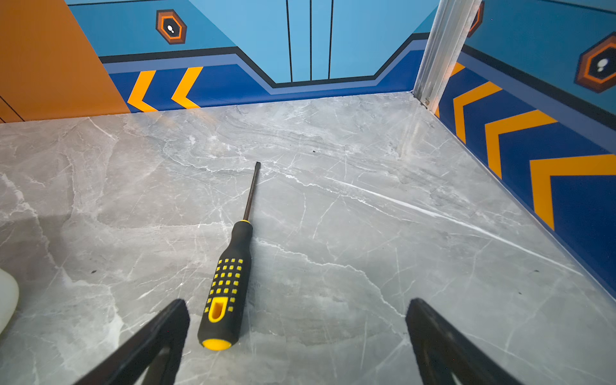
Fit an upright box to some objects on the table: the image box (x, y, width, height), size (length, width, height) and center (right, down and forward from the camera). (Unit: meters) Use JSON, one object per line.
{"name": "black yellow screwdriver", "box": [197, 162, 64, 189], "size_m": [0.127, 0.024, 0.028], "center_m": [-0.056, 0.049, 0.184]}

